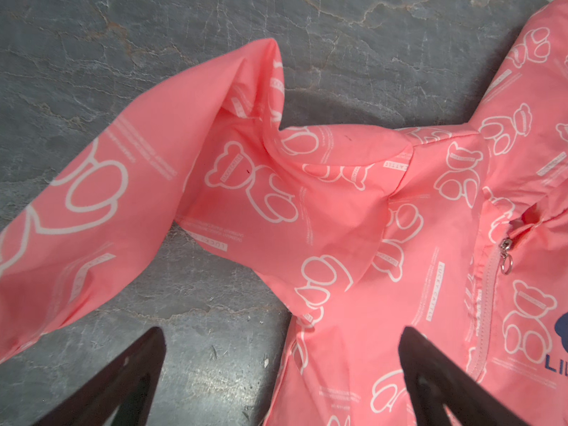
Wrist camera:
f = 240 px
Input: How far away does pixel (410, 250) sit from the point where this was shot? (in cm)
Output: 19cm.
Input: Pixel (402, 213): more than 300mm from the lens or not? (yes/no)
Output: no
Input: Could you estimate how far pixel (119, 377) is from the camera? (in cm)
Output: About 7cm.
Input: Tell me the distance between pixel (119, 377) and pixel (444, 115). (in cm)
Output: Just about 34cm.
